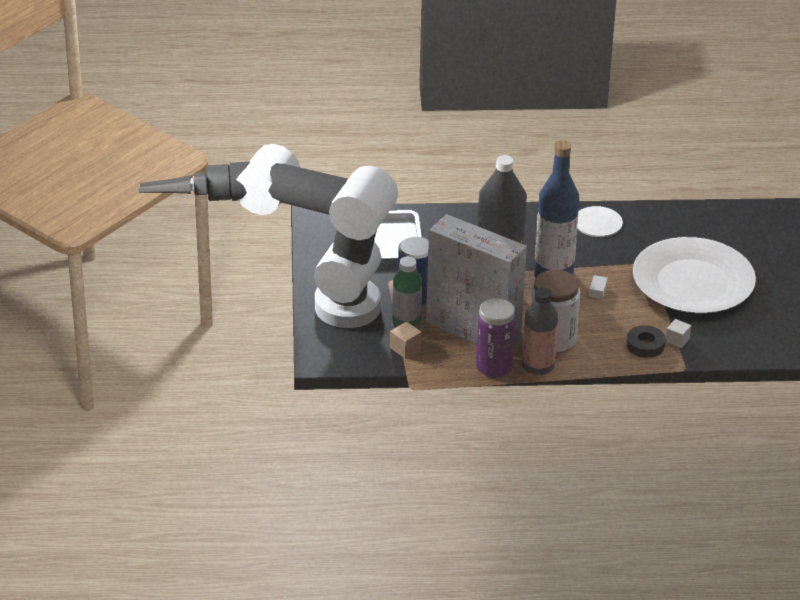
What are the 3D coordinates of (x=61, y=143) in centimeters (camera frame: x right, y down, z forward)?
(-73.9, -34.2, 522.8)

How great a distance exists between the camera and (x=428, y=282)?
4.392m

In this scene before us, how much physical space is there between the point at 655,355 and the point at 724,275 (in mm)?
284

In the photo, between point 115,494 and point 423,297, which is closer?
point 423,297

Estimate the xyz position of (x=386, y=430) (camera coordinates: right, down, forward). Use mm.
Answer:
(-29, 284, 5200)

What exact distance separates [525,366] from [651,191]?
165.7 centimetres

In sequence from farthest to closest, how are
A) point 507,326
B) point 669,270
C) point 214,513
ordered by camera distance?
point 214,513
point 669,270
point 507,326

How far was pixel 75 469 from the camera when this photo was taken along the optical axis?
200.26 inches

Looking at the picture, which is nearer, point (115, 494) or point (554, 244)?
point (554, 244)

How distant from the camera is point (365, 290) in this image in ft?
14.558

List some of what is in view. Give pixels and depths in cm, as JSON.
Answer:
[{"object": "bottle", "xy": [407, 293], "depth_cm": 439.2}]

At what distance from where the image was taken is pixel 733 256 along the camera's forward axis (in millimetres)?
4601

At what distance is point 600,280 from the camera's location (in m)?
4.532

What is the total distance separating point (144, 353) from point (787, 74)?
1.991m

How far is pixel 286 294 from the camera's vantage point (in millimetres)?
5566

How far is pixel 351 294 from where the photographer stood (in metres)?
4.388

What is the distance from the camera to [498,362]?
14.126 ft

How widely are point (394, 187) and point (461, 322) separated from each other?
0.285 meters
